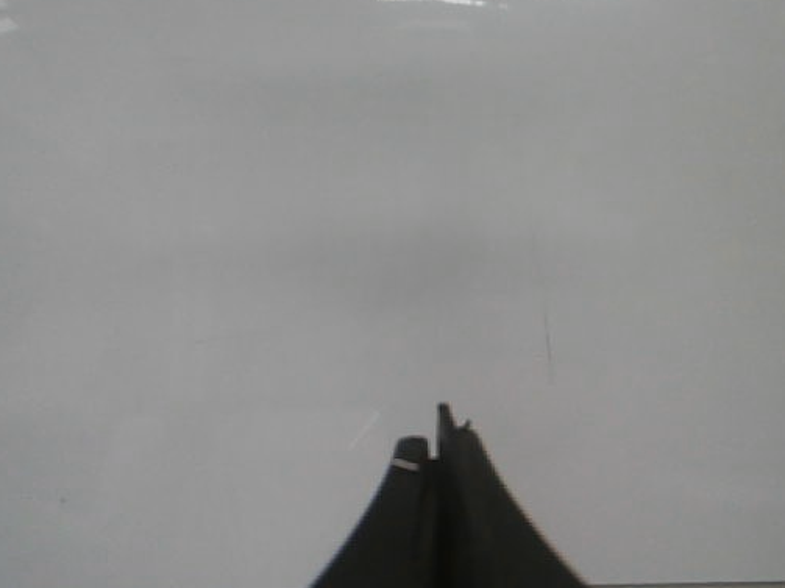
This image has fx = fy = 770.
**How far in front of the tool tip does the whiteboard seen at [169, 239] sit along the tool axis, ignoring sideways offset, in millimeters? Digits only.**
261

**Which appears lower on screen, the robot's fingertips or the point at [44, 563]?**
the point at [44, 563]

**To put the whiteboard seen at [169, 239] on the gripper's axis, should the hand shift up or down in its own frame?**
down

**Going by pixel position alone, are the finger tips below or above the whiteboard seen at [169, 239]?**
below

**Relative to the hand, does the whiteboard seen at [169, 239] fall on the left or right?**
left

